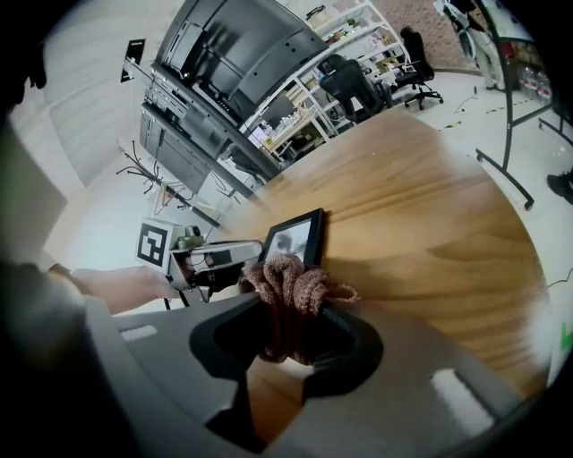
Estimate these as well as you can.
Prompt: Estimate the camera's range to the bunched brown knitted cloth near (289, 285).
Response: Roughly 8.6 cm.

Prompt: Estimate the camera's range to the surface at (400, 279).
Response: Roughly 8.5 cm.

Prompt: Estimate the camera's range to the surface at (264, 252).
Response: Roughly 22.8 cm.

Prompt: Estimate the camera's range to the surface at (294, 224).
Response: Roughly 21.7 cm.

